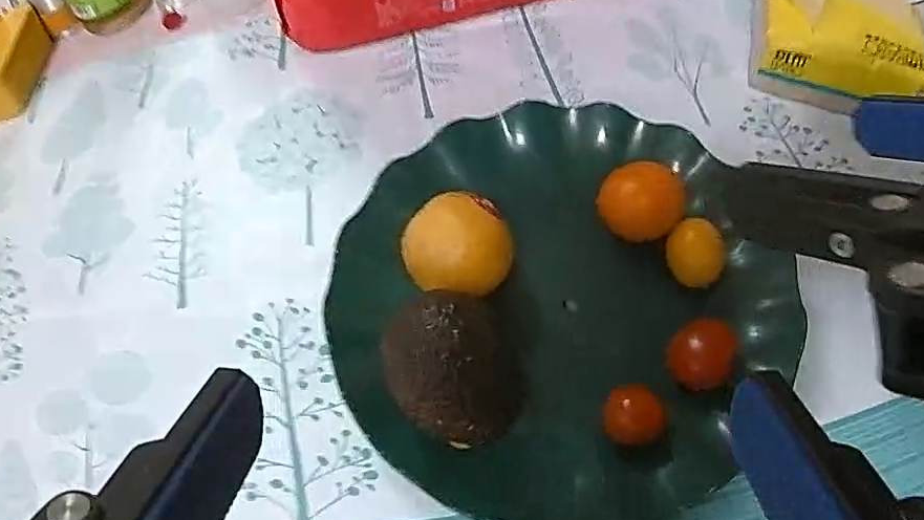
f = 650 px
How wide is the avocado from the gripper's point of view, in millimetres? Roughly is fine.
Answer:
52
Of the small yellow fruit at (454, 243) and the avocado, which has the smaller depth?
Answer:
avocado
What is the distance between the camera and the yellow tissue pack at (839, 35), in millimetres? Roughly is fine.
Answer:
369
